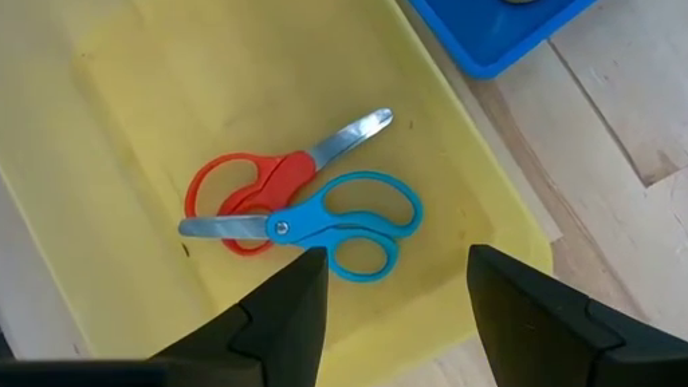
Please report the distance between the lens and the spot at (386,280). Report lengths in cm. A rough figure will do. Answer: 23
Please report the distance between the lens and the yellow tray at (74,64). Report lengths in cm. A rough figure will do. Answer: 27
Please report the distance between the lens and the spot at (239,106). Report lengths in cm. A rough figure will do. Answer: 25
Please report the distance between the lens and the spot at (234,138). Report lengths in cm. A rough figure will do. Answer: 25
Please report the distance between the lens and the spot at (160,184). Report lengths in cm. A rough figure will do. Answer: 26
